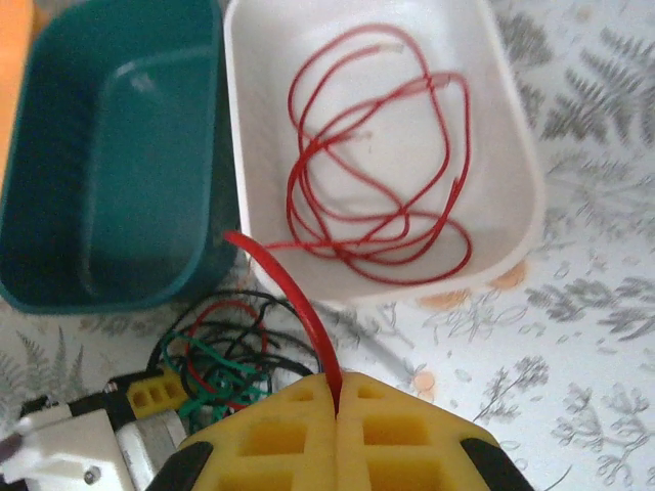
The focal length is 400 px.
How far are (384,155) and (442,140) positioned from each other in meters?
0.042

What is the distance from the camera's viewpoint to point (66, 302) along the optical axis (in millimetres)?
281

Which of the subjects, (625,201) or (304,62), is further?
(304,62)

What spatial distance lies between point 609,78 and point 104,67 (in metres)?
0.398

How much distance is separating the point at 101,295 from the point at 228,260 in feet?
0.384

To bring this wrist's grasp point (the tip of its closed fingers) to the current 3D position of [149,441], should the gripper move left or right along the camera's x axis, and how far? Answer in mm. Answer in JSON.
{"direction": "left", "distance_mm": 70}

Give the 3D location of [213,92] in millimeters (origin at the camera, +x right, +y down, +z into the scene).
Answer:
(-75, -98, 256)

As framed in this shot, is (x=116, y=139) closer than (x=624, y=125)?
No

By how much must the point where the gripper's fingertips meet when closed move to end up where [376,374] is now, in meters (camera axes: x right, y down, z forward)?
(0.028, 0.048, 0.164)

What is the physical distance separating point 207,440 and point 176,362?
0.234m

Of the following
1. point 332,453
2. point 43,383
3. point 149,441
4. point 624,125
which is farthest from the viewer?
point 43,383

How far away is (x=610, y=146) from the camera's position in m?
0.256

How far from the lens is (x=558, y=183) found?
0.258 metres

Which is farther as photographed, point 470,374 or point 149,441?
point 470,374

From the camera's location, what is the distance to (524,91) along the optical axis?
0.277 m

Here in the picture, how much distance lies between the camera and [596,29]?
0.276 metres

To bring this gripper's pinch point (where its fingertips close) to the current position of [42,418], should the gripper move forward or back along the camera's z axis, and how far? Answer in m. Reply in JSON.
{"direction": "forward", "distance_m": 0.050}

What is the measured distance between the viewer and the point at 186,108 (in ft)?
1.106

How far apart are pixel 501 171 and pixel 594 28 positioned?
0.466 feet

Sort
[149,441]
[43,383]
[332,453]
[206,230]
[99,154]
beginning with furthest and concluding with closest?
[99,154] → [43,383] → [206,230] → [149,441] → [332,453]

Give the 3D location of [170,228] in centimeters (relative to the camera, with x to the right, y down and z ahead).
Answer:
(-12.6, -1.3, 31.4)

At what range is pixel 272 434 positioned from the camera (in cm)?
7.2

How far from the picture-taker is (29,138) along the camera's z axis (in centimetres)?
29.3

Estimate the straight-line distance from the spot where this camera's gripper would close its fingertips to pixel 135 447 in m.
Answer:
0.100

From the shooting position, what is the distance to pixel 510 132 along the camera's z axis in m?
0.215

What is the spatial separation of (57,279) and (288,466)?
30.3cm

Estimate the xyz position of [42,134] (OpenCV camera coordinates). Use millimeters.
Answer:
(-221, -85, 303)
